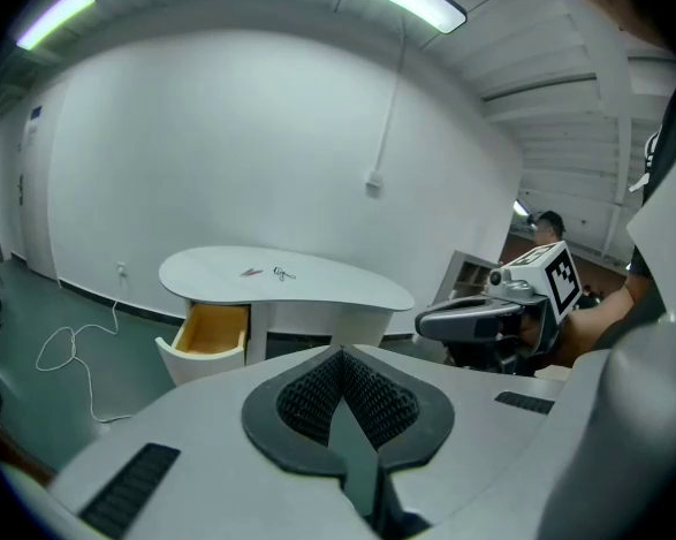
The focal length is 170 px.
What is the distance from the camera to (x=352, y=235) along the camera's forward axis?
1178 millimetres

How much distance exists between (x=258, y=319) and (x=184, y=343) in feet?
1.010

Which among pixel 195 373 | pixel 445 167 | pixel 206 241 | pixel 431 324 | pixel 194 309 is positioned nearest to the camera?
pixel 431 324

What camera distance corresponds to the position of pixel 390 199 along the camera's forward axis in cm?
114.5

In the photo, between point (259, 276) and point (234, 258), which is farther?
point (234, 258)

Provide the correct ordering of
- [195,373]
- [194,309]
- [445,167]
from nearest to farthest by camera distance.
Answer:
[195,373], [194,309], [445,167]

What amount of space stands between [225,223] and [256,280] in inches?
22.51

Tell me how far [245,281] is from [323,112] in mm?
1064

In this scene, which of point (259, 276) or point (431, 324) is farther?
point (259, 276)

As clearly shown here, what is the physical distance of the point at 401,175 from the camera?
1094mm

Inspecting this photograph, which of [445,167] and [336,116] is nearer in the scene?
[336,116]

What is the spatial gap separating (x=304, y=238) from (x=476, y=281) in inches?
70.39

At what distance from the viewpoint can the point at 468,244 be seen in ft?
4.907

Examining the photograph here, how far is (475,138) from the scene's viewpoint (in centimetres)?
108.7

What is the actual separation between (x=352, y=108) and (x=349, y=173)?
0.437 m

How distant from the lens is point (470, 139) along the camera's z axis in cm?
108.5

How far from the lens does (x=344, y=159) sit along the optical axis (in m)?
0.977

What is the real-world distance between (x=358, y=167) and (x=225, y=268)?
0.968 m

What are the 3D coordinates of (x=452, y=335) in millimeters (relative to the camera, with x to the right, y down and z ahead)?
(105, 62, 140)

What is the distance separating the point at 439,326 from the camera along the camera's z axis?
0.477ft

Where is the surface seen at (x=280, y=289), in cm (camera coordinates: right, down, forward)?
(-22.0, 7.6, 64.8)

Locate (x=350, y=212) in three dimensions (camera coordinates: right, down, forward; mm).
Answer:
(85, -383, 1115)

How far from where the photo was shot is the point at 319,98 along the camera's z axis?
0.786 meters
